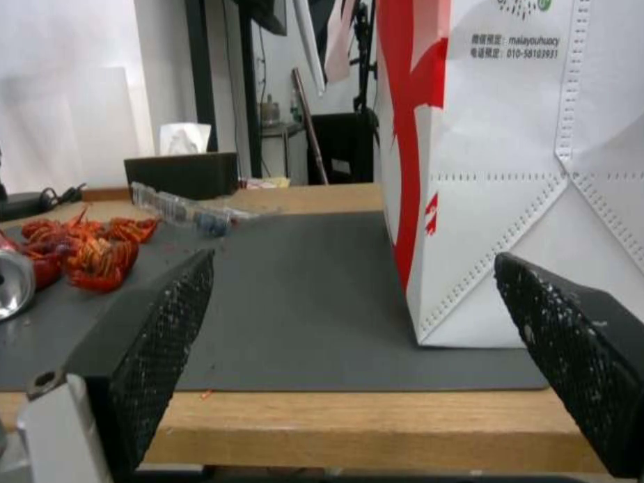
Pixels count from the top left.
Comparing the point at (33, 451) with the point at (453, 128), the object at greater depth is the point at (453, 128).
Comparing the point at (73, 117) with the point at (544, 40), the object at greater depth is the point at (73, 117).
The distance between the lens and the point at (445, 286) is 23 cm.
